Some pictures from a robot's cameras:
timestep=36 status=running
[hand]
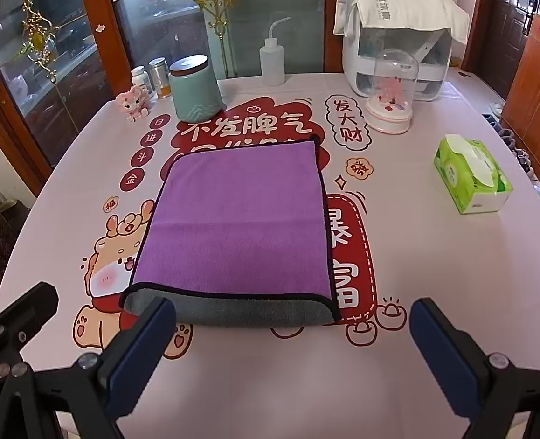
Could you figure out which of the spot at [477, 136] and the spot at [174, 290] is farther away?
the spot at [477, 136]
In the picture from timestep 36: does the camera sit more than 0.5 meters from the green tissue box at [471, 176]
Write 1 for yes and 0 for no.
0
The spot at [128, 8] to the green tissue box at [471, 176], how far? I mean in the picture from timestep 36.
0.946 meters
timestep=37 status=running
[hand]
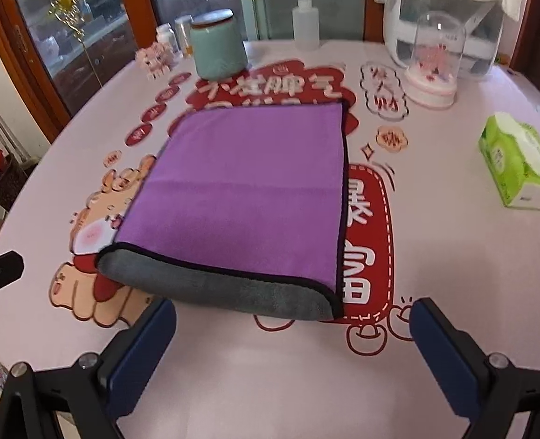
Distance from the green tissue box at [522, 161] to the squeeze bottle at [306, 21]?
0.539 meters
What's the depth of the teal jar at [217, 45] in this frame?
0.482 meters
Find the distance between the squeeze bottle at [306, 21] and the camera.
0.542 meters
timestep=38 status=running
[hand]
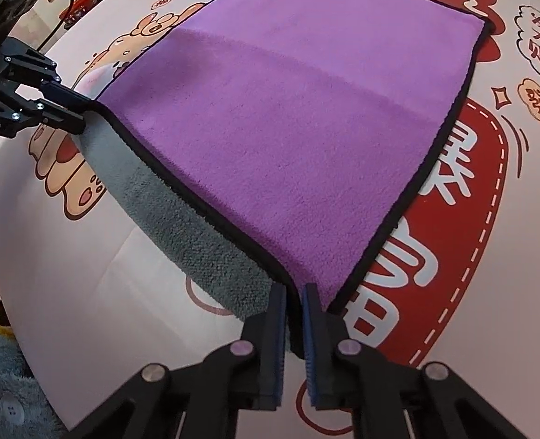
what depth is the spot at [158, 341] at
0.153 meters
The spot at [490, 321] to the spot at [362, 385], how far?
0.118 meters
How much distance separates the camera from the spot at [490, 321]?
0.118 meters
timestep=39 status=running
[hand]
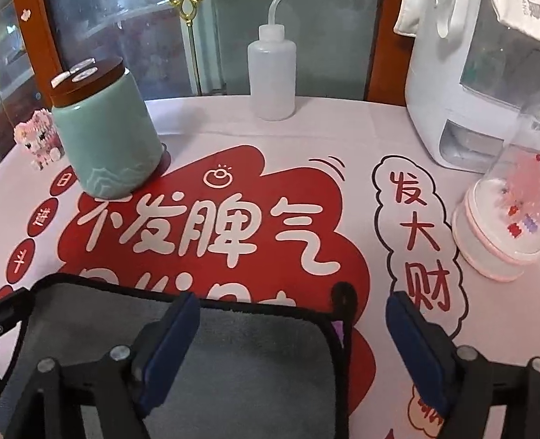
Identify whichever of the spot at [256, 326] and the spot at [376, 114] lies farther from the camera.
the spot at [376, 114]
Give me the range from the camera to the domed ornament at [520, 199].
0.176 meters
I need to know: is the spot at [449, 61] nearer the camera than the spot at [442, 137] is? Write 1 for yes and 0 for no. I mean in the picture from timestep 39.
1
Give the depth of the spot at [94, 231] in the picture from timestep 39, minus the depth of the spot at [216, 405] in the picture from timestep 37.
0.044 meters
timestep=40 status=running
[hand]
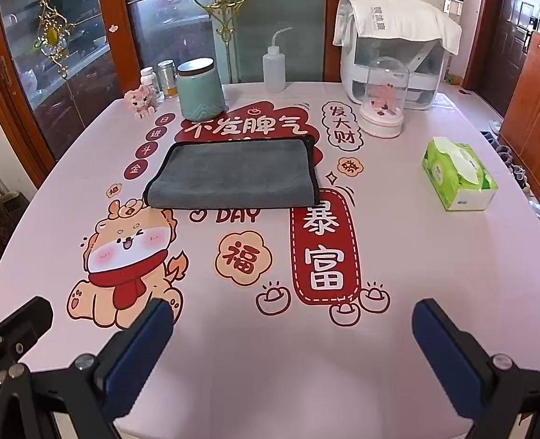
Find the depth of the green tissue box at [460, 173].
0.390 meters
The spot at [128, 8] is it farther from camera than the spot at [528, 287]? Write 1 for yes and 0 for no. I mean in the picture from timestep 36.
1
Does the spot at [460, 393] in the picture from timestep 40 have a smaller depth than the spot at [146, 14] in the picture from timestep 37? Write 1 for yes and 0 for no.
1
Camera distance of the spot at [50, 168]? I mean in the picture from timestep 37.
0.487 meters
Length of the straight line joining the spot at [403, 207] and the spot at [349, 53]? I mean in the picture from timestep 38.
0.132 meters
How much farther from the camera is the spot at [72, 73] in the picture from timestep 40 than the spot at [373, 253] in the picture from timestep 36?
0.940 meters
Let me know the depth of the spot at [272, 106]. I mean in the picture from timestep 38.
0.184 meters
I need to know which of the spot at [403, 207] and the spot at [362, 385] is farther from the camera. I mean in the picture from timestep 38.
the spot at [403, 207]
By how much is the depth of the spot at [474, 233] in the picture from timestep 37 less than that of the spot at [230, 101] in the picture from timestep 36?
0.385 meters
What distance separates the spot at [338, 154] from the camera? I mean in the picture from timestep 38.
0.164 meters
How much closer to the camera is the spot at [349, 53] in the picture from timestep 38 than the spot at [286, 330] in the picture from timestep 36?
0.142 meters
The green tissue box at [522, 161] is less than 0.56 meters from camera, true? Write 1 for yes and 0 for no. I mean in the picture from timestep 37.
1
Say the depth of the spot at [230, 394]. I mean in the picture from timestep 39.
0.163 meters
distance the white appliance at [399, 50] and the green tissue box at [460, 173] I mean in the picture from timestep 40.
0.371 meters
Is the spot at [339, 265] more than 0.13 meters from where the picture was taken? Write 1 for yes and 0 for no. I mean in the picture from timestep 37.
1
